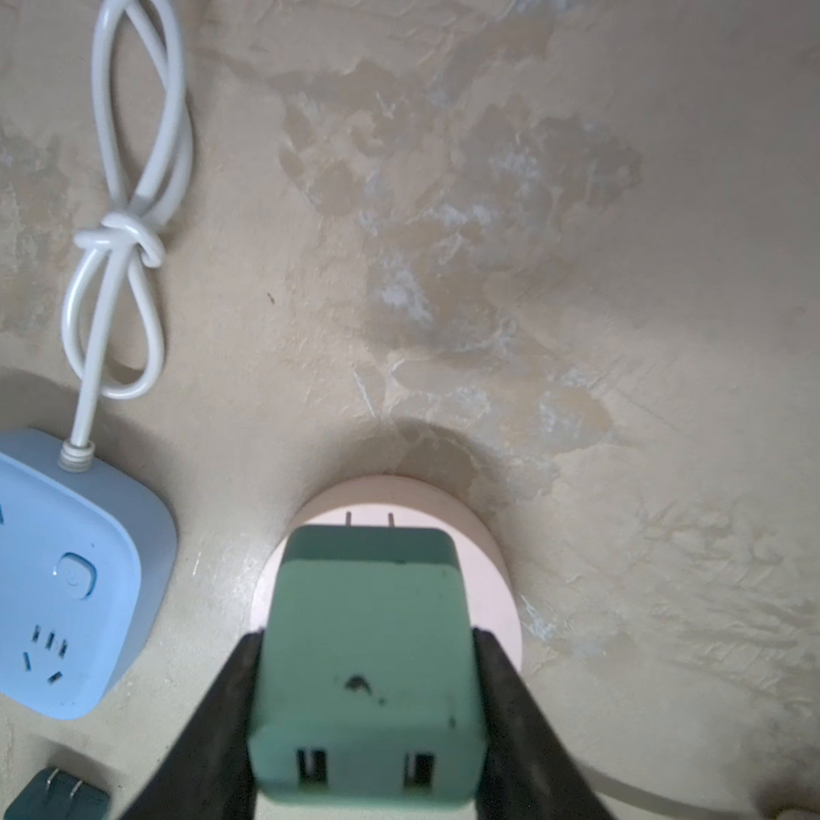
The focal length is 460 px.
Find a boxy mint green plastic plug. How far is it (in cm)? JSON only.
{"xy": [369, 721], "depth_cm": 7.3}
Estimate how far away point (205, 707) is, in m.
0.075
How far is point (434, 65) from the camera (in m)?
0.161
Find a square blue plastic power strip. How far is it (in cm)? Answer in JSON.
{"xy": [41, 548], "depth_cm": 18.2}
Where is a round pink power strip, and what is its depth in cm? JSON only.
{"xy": [378, 499], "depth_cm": 17.2}
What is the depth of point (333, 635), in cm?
8.4
